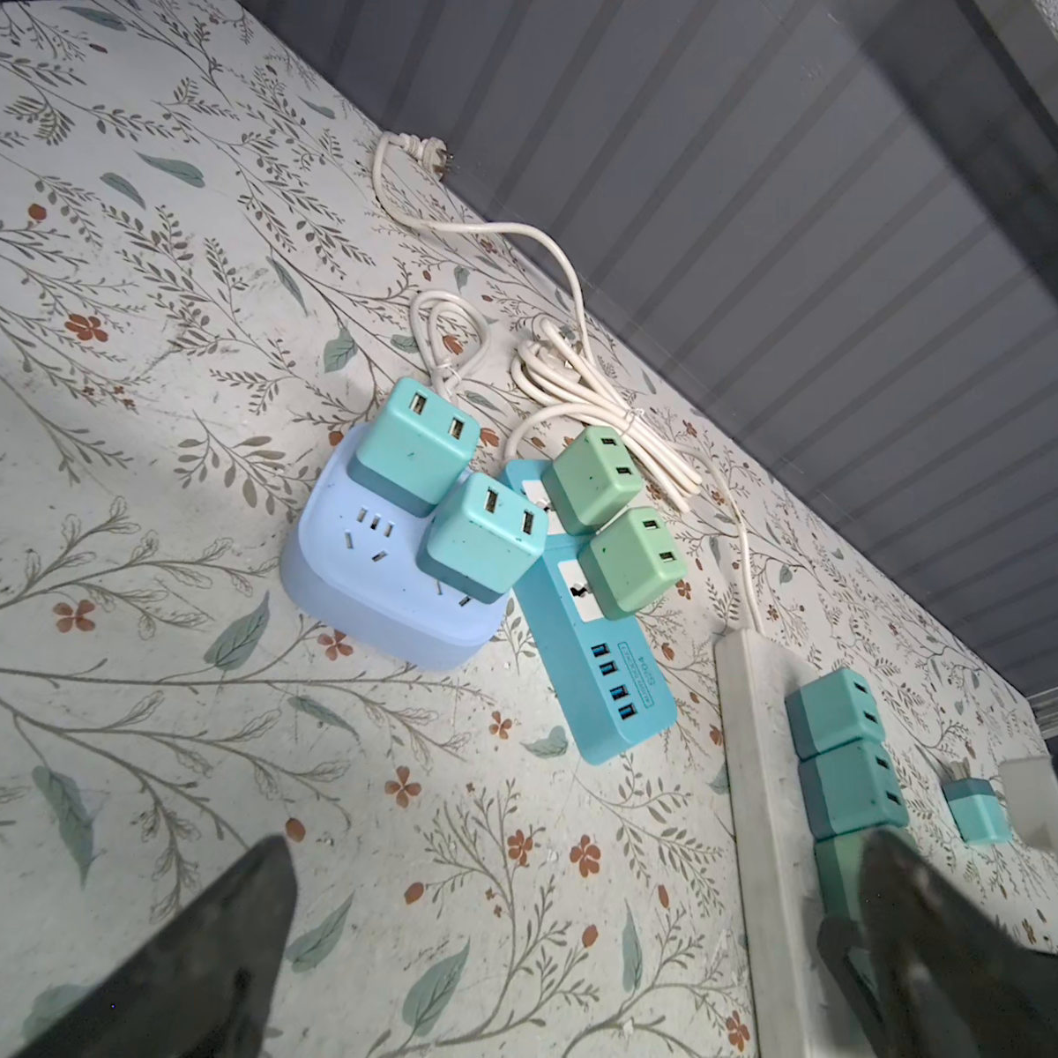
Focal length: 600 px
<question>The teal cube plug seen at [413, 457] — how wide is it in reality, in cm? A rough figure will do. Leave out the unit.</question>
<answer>4</answer>
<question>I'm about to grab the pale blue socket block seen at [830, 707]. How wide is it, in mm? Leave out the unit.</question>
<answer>50</answer>
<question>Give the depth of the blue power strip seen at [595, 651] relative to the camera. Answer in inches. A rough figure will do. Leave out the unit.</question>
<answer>12</answer>
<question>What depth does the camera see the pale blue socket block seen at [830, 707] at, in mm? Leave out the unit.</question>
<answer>354</answer>
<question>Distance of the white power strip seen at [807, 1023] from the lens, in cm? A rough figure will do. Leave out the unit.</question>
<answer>27</answer>
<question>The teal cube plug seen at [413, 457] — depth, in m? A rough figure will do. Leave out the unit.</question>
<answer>0.25</answer>
